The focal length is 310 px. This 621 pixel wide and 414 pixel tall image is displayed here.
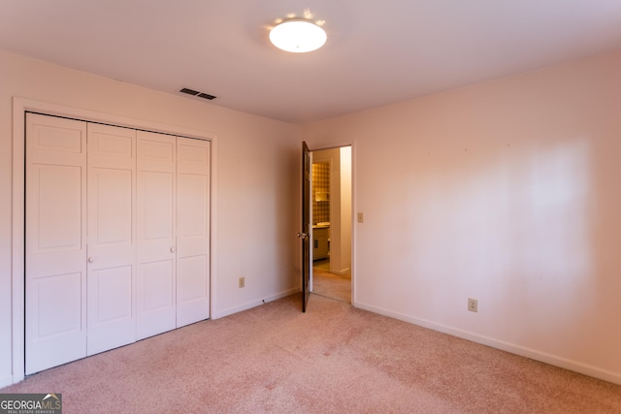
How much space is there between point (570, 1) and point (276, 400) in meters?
2.88

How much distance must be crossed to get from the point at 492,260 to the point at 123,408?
301cm

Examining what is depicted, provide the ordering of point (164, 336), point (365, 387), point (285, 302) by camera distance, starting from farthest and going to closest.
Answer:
point (285, 302), point (164, 336), point (365, 387)

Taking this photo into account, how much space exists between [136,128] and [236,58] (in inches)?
48.8

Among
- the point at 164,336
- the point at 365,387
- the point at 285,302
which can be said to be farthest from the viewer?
the point at 285,302

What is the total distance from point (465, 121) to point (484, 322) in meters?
1.85

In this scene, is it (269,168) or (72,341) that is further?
(269,168)

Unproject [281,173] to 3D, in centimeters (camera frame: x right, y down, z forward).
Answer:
(-38, -46, 419)

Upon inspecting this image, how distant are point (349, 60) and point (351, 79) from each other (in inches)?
14.2

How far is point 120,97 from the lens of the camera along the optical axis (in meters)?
2.72

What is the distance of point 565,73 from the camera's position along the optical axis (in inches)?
95.0

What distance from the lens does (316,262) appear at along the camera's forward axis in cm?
666

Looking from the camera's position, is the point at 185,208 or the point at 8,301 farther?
the point at 185,208

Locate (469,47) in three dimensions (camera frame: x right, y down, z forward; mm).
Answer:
(1098, -1108, 2162)

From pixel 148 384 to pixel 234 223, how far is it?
5.89ft

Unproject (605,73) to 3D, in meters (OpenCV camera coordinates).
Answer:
(2.14, -0.97, 2.26)

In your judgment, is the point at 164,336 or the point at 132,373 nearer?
the point at 132,373

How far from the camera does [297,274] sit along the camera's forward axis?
4.52m

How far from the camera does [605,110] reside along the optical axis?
226 centimetres

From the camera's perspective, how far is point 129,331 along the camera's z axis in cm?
283

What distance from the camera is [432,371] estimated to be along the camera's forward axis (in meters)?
2.38

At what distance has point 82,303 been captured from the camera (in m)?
2.58

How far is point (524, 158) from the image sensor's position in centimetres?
259
